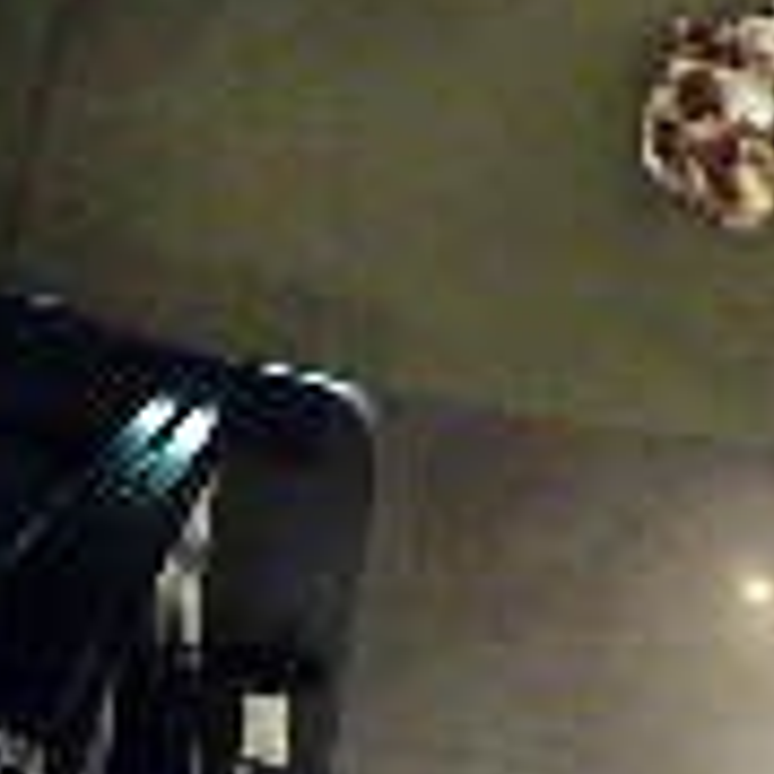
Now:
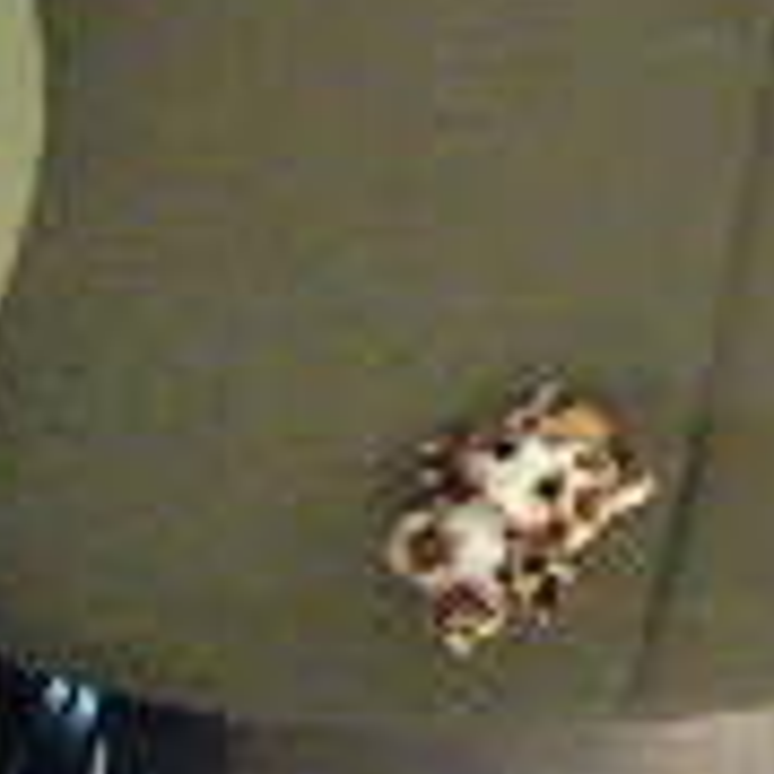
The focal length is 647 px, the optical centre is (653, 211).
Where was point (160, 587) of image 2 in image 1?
[350, 183]
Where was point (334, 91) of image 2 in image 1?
out of view
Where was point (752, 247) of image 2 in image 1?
out of view
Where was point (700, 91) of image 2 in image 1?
out of view
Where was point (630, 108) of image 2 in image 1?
out of view
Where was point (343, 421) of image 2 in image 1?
out of view
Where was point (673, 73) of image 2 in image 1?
out of view
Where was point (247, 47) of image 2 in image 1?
out of view
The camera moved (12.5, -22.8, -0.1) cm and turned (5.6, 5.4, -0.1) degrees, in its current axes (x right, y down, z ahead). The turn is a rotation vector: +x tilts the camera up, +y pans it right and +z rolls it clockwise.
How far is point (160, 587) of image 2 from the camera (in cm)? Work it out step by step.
Same point in image 1: (350, 183)
Lens distortion: too large to triangulate
Depth by eye ~ 31.6 cm
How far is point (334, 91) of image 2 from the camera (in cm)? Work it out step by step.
Same point in image 1: out of view, so can't triangulate
Depth by eye ~ 39.7 cm
